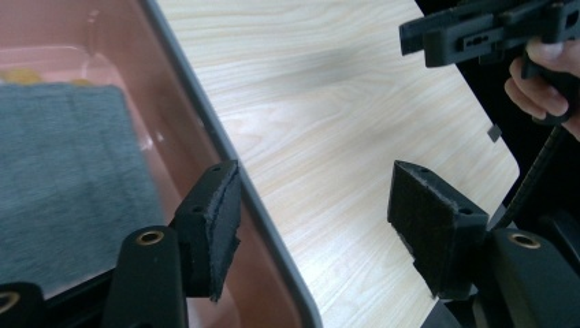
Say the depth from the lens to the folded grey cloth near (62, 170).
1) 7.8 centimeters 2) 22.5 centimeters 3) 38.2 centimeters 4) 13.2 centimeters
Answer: 4
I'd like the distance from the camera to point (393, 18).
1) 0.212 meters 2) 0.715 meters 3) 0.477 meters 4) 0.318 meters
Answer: 3
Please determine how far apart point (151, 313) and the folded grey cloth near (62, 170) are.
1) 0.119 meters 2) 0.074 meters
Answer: 1
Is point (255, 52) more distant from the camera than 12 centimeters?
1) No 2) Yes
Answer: 2
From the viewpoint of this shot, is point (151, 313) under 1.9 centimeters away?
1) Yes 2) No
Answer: 2
